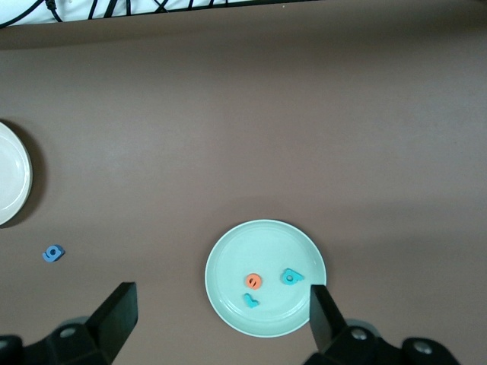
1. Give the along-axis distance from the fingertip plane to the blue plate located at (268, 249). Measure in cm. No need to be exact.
32
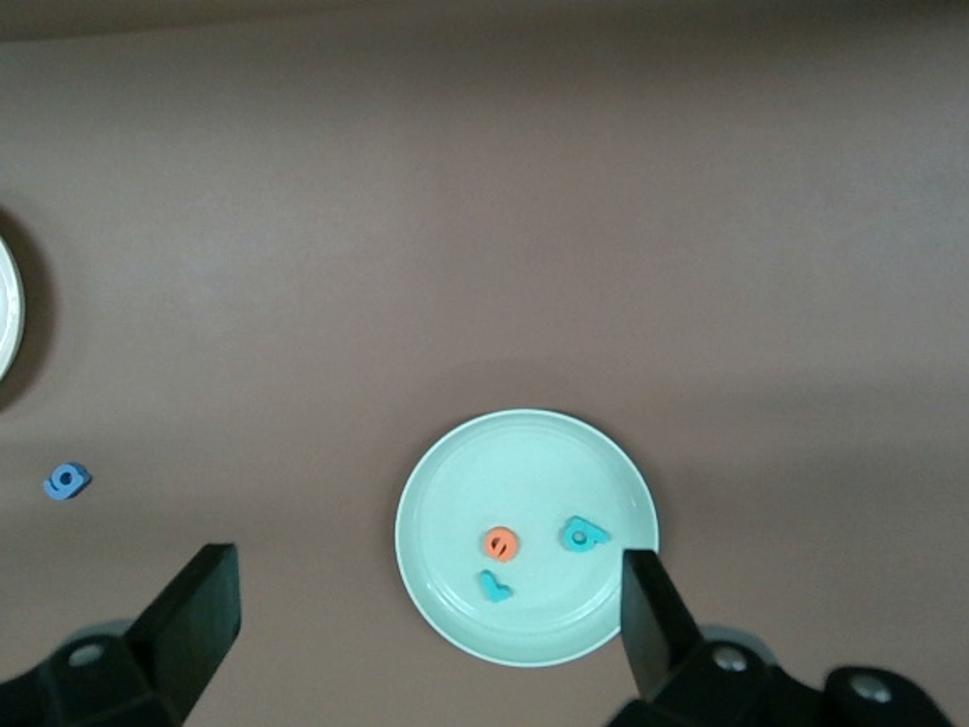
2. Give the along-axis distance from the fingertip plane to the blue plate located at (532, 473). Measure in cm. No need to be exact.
33
